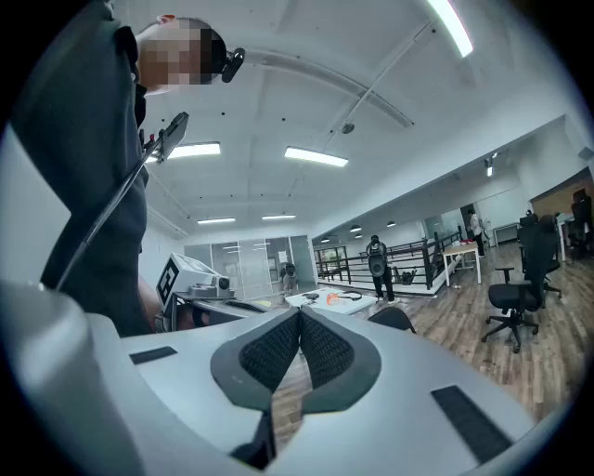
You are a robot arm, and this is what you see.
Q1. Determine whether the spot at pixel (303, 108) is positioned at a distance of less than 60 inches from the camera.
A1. no

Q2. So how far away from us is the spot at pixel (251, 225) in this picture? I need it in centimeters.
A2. 543.0

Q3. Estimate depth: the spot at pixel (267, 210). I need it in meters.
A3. 5.599

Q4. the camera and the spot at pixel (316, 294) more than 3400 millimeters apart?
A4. no

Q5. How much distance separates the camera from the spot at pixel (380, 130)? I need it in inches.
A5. 92.8

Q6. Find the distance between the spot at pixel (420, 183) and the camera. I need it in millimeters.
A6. 2107

